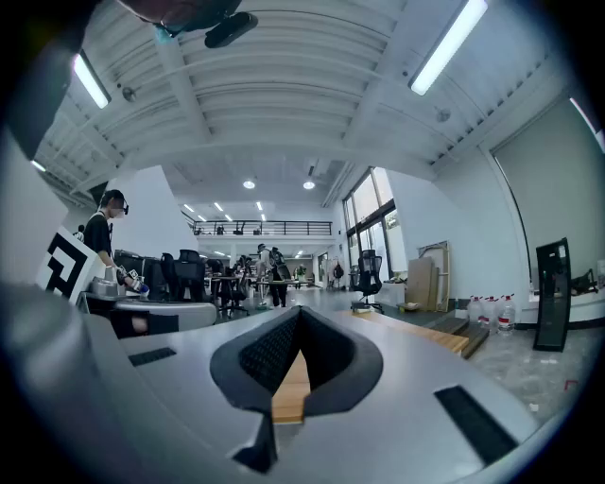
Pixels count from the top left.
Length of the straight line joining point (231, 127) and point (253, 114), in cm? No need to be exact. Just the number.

37

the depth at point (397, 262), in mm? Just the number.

3439

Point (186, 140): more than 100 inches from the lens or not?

no

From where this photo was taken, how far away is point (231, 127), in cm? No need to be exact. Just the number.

147

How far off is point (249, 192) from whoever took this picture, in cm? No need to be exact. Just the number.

606

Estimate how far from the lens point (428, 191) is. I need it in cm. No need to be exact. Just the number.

221

